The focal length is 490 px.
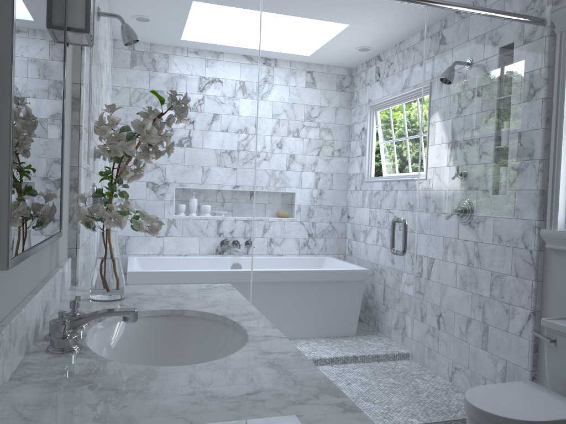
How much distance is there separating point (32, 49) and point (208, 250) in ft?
16.5

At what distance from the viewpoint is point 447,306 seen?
5073 millimetres

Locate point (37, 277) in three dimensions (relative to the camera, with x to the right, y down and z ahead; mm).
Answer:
(-656, 176, 1309)

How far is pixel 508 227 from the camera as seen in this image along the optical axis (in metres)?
5.20

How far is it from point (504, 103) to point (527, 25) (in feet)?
3.77

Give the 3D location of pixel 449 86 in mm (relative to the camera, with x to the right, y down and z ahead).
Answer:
(2090, -1570, 6147)

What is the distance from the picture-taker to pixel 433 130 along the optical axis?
5993 mm

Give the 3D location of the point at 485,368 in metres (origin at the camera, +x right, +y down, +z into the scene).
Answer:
(2.01, 1.55, 4.85)

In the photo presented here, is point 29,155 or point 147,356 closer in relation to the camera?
point 29,155

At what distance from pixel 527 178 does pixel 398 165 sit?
154cm

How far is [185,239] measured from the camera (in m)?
6.04

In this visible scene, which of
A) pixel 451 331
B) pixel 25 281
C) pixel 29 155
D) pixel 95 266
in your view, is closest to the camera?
pixel 29 155

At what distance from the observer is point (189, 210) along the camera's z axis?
6266mm

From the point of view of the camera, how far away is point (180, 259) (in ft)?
19.4

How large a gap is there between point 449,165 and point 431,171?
0.22 m

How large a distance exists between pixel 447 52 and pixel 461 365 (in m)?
3.90

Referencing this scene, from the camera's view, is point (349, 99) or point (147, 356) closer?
point (147, 356)

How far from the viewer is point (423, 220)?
5552 millimetres

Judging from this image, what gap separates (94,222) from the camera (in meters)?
1.69

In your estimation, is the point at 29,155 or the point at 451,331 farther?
the point at 451,331

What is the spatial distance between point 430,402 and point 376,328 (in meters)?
1.20

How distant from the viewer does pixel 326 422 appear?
0.82 m

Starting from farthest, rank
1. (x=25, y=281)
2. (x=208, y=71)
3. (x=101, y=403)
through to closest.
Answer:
(x=208, y=71), (x=25, y=281), (x=101, y=403)
